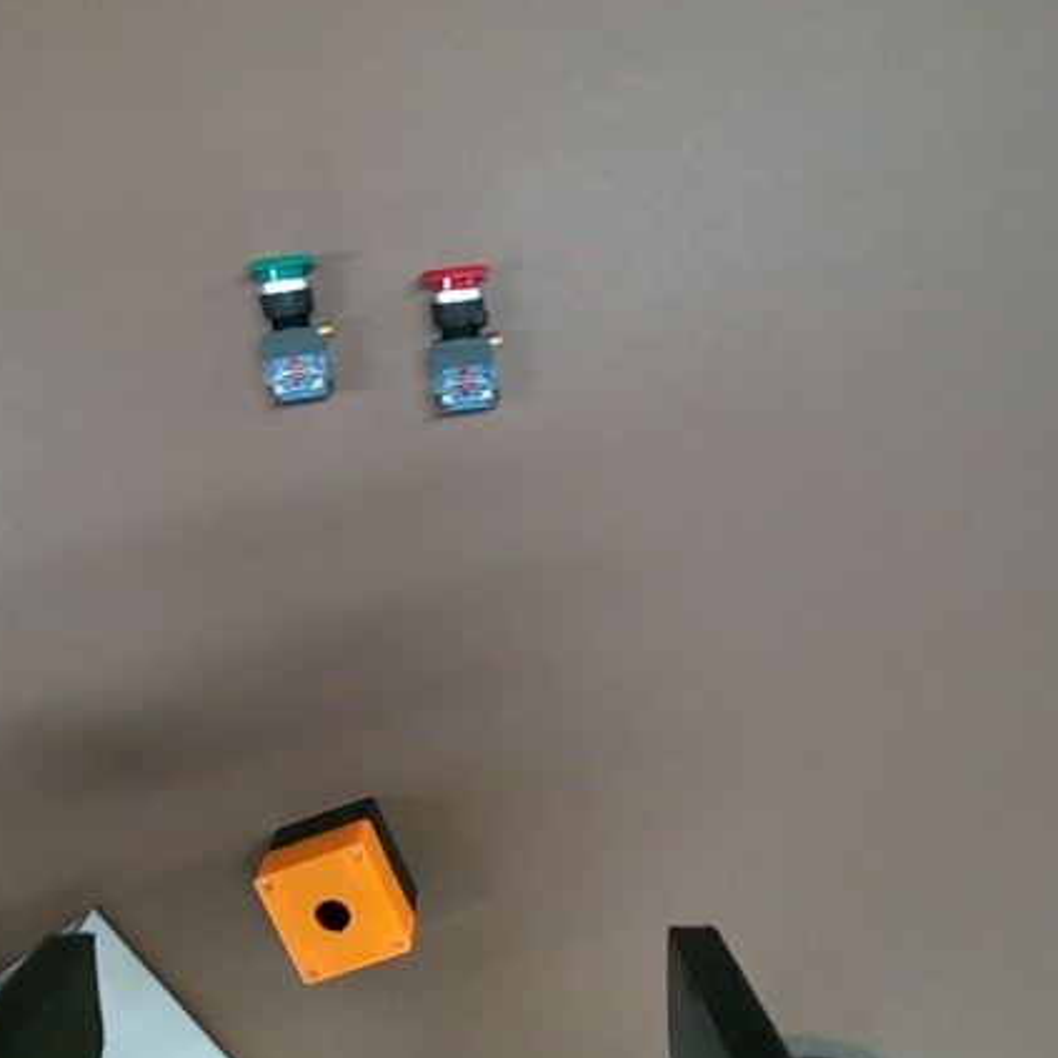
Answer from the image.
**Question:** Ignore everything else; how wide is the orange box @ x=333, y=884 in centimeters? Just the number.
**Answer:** 8.6

